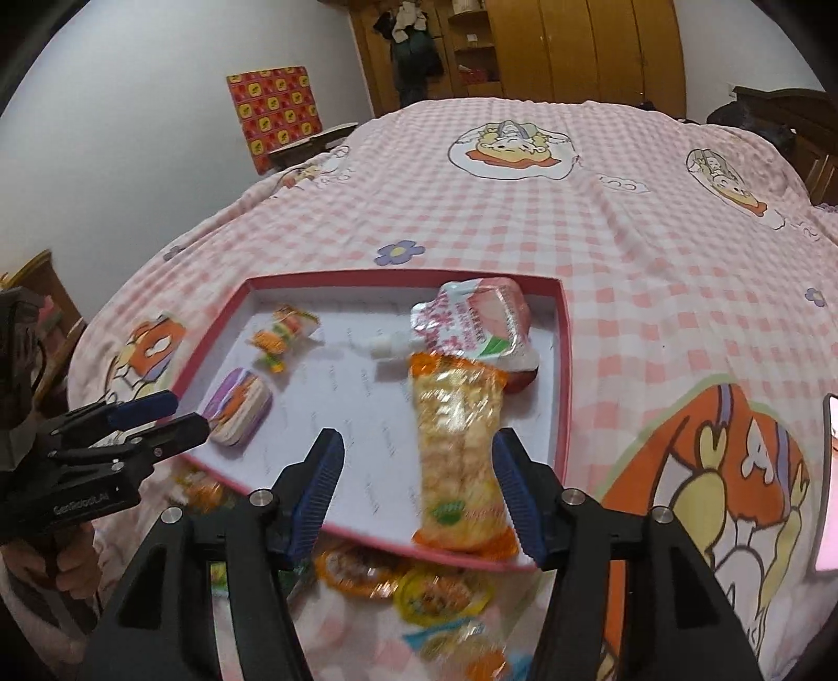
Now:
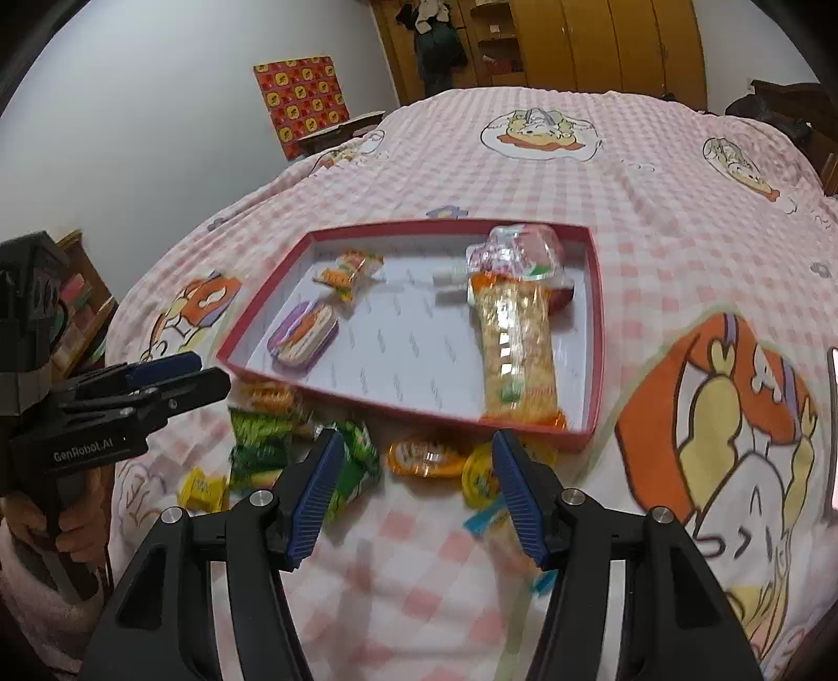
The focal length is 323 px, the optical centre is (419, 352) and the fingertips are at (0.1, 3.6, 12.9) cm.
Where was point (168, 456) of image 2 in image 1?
[123, 525]
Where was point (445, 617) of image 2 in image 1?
out of view
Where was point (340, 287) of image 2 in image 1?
[272, 354]
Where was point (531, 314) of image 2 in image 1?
[479, 412]
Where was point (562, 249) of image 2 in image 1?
[527, 308]
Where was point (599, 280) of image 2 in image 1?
[570, 346]
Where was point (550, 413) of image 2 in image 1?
[494, 535]
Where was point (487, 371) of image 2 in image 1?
[424, 484]
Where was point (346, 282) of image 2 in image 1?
[278, 348]
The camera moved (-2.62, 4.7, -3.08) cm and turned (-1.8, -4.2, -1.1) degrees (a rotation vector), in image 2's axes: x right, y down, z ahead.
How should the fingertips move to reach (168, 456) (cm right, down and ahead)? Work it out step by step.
Same point in image 1: (123, 525)
Lens distortion: too large to triangulate
Depth ≈ 20.9 cm
Right of the camera ≈ -22.0 cm
Down from the camera ≈ 9.1 cm
From the fingertips = (right, down, depth) − fingertips = (-22.0, 9.1, 20.9) − (0.1, 3.6, 12.9) = (-22.1, 5.5, 8.0) cm
If I closed now, would that point be between the fingertips? no
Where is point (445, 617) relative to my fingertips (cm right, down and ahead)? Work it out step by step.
Same point in image 1: out of view, so can't triangulate
Depth ≈ 11.2 cm
Right of the camera ≈ 1.2 cm
Down from the camera ≈ 12.3 cm
From the fingertips = (right, down, depth) − fingertips = (1.2, 12.3, 11.2) − (0.1, 3.6, 12.9) = (1.1, 8.7, -1.7) cm
If I closed now, would that point be between the fingertips? no
